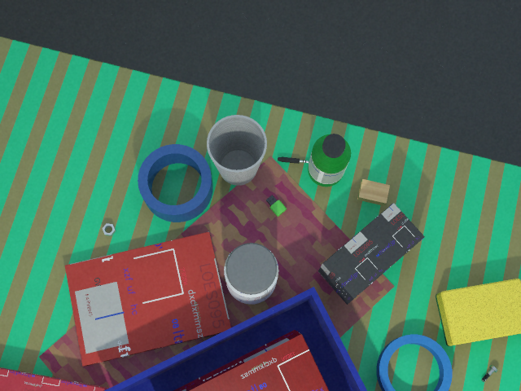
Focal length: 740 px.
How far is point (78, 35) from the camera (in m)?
2.05
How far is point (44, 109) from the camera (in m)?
1.11
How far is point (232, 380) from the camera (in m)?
0.93
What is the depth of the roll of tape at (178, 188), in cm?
105.3
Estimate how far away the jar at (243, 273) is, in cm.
94.6
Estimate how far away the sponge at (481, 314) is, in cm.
98.2
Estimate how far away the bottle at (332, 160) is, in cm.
99.3
